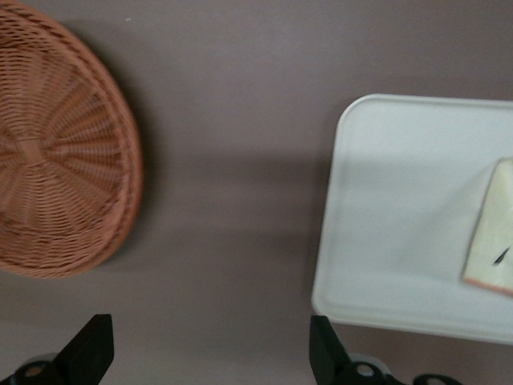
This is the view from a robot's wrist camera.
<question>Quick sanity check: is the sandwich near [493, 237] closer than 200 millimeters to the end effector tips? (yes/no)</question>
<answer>No.</answer>
